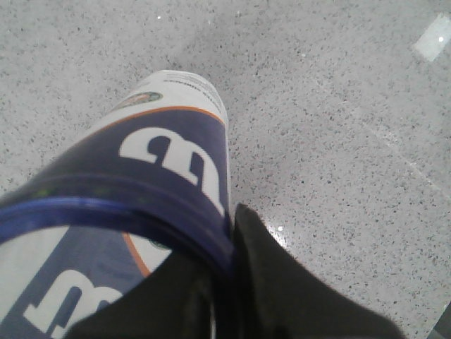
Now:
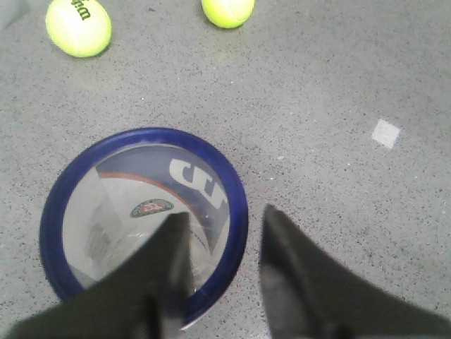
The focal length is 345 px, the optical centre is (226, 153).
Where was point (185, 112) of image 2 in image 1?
out of view
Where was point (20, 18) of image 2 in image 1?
out of view
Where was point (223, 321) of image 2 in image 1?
[253, 97]
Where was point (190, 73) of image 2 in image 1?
out of view
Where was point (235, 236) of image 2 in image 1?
moved
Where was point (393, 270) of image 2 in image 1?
[439, 79]
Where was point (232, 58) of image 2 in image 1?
out of view
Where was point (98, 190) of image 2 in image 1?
out of view
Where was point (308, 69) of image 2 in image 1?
out of view
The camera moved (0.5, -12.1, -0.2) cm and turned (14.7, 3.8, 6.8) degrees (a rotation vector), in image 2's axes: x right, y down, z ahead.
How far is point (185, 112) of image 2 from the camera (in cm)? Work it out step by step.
Match in image 1: out of view, so can't triangulate
Depth ≈ 39.6 cm
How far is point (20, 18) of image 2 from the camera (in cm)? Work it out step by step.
Match in image 1: out of view, so can't triangulate
Depth ≈ 42.0 cm
